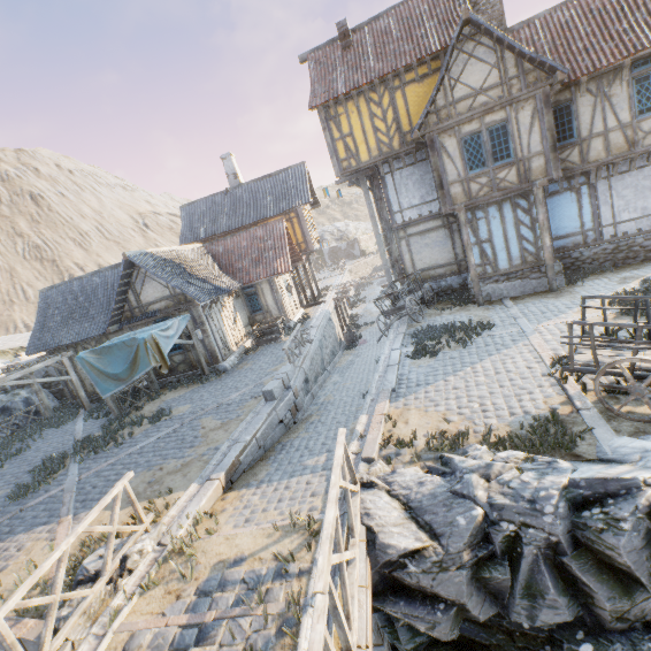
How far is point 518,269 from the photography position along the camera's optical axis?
14634 mm

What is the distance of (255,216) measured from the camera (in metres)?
25.7

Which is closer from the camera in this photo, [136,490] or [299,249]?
[136,490]

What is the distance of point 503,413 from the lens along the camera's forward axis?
25.0 feet

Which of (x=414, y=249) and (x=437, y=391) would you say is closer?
(x=437, y=391)

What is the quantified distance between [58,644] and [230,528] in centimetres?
267

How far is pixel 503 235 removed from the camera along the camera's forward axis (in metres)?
14.5

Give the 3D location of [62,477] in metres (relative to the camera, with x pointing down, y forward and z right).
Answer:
(4.69, 11.26, -8.10)

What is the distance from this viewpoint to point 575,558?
5.05 meters

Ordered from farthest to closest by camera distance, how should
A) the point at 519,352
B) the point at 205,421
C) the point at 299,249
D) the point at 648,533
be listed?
the point at 299,249 > the point at 205,421 > the point at 519,352 > the point at 648,533

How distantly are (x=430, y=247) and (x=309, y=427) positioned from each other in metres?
10.7

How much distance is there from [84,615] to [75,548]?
2532 millimetres

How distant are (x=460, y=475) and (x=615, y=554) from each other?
202cm

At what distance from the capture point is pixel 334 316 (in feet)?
86.9

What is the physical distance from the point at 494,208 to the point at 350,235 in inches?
2063

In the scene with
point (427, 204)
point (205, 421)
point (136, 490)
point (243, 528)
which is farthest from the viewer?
point (427, 204)

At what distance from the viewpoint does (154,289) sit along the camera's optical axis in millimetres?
17131

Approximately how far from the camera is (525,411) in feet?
24.5

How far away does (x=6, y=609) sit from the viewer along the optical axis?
4566 mm

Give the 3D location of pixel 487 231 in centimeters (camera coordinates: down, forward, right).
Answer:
(-372, 1464, 640)

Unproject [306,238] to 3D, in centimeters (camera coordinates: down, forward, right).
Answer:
(-611, 2589, -134)

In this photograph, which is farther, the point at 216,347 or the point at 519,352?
the point at 216,347

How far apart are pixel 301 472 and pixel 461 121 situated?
13.2 m
